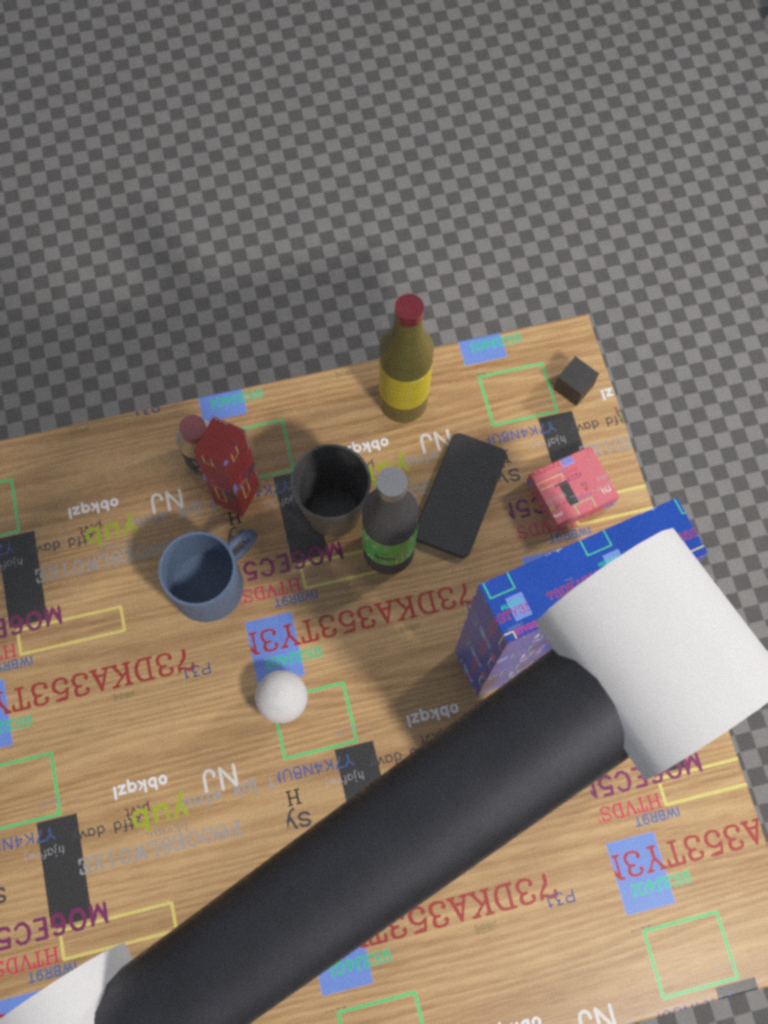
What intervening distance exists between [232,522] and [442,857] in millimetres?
764

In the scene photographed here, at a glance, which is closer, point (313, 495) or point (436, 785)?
point (436, 785)

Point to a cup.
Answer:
(331,488)

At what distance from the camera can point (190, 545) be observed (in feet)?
4.023

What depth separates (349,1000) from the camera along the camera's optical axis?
44.17 inches

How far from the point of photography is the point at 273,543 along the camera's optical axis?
1275mm

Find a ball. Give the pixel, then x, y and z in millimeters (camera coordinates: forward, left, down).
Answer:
[281,696], at (1163, 109, 196)

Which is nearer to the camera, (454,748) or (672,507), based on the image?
(454,748)

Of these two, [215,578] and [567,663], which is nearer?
[567,663]

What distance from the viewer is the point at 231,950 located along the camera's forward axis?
592mm

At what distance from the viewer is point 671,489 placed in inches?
82.48

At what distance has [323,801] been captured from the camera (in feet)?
3.884

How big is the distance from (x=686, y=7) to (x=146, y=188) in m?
1.271

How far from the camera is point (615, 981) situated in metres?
1.130

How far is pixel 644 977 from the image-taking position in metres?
1.132

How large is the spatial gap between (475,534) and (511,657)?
0.261 metres

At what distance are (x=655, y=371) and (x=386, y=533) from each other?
3.983 feet

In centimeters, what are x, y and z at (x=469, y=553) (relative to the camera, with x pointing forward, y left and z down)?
(126.7, -9.9, 4.8)

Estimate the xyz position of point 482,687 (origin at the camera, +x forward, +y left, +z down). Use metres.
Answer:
(1.159, -0.104, 0.185)
